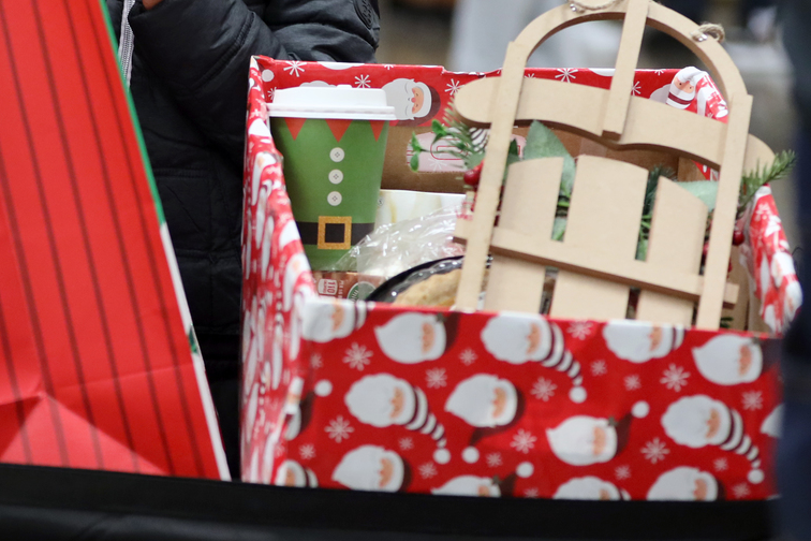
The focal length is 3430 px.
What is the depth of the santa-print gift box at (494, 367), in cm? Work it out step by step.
Edge pixels: (241, 287), (798, 287)
True size ≈ 34.7 cm
Size in pixels = 798 - 241 = 557 px
Distance from the camera = focal length · true size / size in pixels = 3430 · 34.7 / 557 = 213.7 cm
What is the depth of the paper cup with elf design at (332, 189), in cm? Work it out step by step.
Edge pixels: (330, 85), (330, 269)
True size ≈ 12.6 cm
Size in pixels = 269 - 85 = 184 px
Distance from the camera = focal length · true size / size in pixels = 3430 · 12.6 / 184 = 234.9 cm
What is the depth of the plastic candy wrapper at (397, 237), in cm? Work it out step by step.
Edge pixels: (331, 268), (455, 229)
True size ≈ 9.1 cm
Size in pixels = √((455 - 331)² + (268 - 229)²) = 130 px
Distance from the camera = focal length · true size / size in pixels = 3430 · 9.1 / 130 = 240.1 cm
